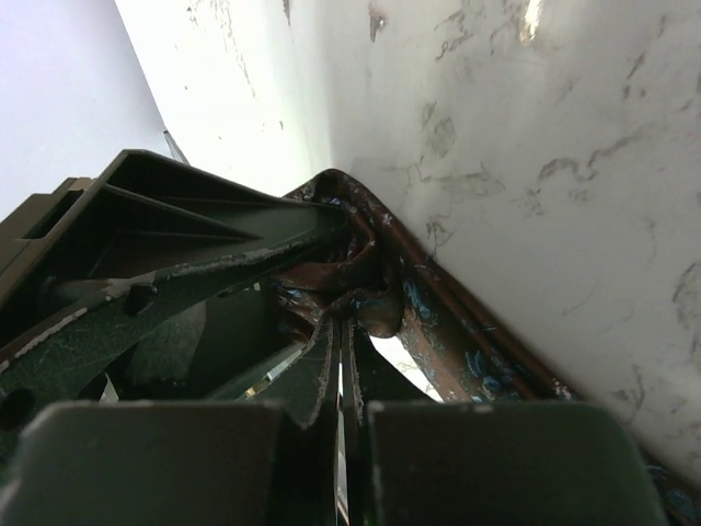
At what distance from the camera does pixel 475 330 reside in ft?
0.39

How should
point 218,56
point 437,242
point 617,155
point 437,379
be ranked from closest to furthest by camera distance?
1. point 617,155
2. point 437,242
3. point 437,379
4. point 218,56

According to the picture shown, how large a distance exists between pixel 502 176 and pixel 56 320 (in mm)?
101

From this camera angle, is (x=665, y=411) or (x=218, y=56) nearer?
(x=665, y=411)

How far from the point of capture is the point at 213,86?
292 millimetres

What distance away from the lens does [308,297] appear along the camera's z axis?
5.91 inches

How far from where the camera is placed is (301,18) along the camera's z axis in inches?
5.56

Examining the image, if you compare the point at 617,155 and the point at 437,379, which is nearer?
the point at 617,155

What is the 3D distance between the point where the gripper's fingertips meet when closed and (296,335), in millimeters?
25

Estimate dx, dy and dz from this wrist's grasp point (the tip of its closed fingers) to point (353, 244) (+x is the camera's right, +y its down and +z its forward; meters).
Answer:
(0.004, -0.028, 0.007)

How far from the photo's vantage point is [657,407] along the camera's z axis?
3.24 inches

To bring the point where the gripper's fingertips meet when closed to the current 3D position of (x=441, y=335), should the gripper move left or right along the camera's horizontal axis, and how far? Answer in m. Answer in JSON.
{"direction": "right", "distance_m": 0.031}

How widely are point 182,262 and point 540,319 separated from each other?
10.0cm

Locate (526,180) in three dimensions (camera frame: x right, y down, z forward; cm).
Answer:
(3.6, -1.7, 8.7)

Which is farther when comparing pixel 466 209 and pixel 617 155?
pixel 466 209

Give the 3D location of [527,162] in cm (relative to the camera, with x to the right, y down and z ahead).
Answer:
(3.6, -2.0, 8.5)

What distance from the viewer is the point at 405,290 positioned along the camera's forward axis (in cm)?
14.7

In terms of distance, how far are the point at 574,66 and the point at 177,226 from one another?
11.6 centimetres

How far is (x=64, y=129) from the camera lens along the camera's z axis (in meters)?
0.69

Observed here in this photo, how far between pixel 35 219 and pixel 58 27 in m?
0.66

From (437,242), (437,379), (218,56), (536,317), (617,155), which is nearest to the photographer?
(617,155)

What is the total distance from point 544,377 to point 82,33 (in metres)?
0.77

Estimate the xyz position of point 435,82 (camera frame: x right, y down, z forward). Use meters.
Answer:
(0.020, -0.042, 0.098)

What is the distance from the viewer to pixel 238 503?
0.03m

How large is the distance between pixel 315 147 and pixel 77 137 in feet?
2.30

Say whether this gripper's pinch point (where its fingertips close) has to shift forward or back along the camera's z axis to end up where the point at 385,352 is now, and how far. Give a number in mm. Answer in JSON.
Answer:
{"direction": "forward", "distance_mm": 60}

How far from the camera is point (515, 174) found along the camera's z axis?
89mm
